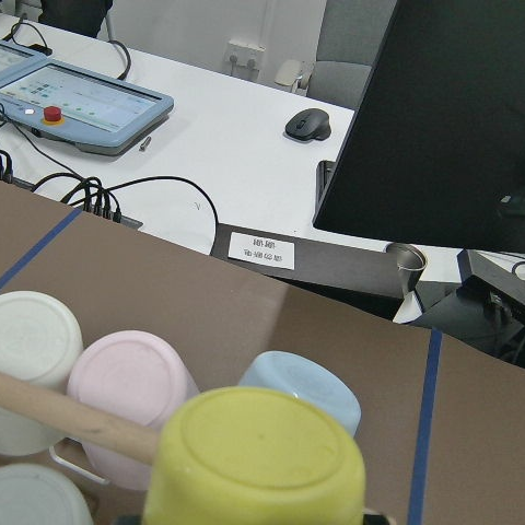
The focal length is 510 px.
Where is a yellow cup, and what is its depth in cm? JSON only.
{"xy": [249, 456], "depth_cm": 11.4}
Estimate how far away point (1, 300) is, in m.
0.255
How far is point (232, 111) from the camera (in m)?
1.024
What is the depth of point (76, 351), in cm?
25.2
